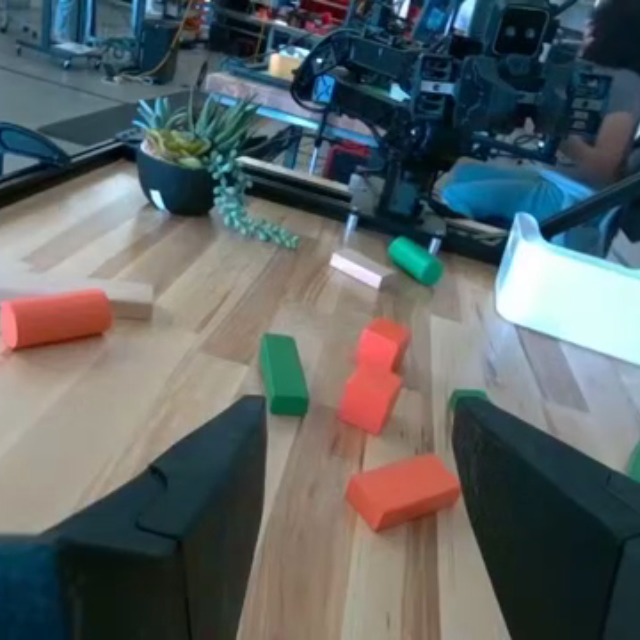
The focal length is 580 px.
If the gripper were directly over the red block at (399, 491) but should be over the green bar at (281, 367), which way should it shift to correct the error, left or right?
=> Left
Suppose the image were accidentally flipped horizontally. Would the green bar then show up to the right or left of the red block at (399, 491)?
=> Right
Which has less clearance from the photo's bottom edge, the red block at (399, 491) or the green bar?
=> The red block
